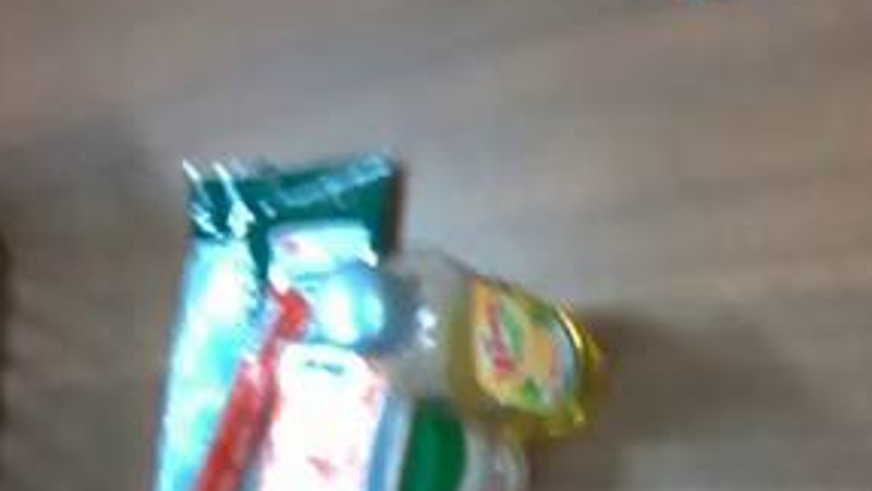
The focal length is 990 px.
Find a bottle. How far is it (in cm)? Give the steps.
Pixel: (489, 349)
Edge pixels: (436, 393), (487, 279)
Size in the image = √((487 - 436)² + (393 - 279)²) = 125 px
Physical size ≈ 4.7 cm
Distance = focal length × physical size / size in the image = 990 × 4.7 / 125 = 37.2 cm
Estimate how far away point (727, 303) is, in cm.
44.0
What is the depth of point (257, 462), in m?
0.479
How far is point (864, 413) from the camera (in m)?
0.406
